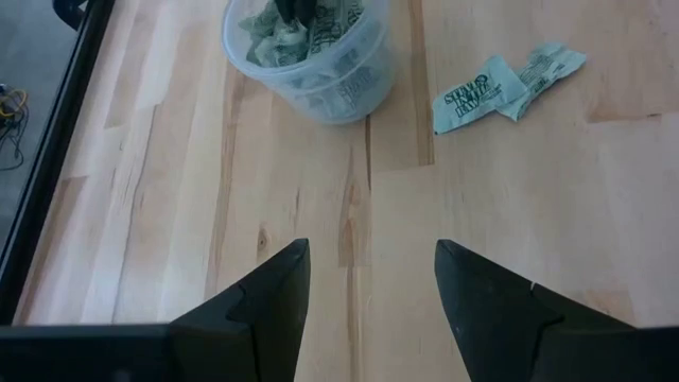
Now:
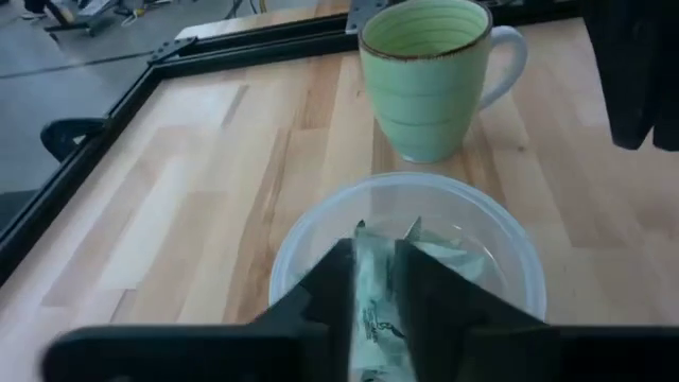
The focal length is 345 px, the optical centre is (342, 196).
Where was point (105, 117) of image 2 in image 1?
out of view
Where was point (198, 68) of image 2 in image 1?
out of view
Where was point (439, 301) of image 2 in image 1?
on the gripper
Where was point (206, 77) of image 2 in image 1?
out of view
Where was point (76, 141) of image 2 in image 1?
[82, 8]
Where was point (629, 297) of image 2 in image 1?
[517, 16]
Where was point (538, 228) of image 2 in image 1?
out of view
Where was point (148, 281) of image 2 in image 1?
[168, 96]
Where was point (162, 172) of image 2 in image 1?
[159, 17]
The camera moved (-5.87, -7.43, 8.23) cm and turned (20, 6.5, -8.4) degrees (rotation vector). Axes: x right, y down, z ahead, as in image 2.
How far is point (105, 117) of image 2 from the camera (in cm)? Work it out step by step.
Same point in image 1: out of view, so can't triangulate
Depth ~ 41.2 cm
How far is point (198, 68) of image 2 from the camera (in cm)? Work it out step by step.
Same point in image 1: out of view, so can't triangulate
Depth ~ 48.2 cm
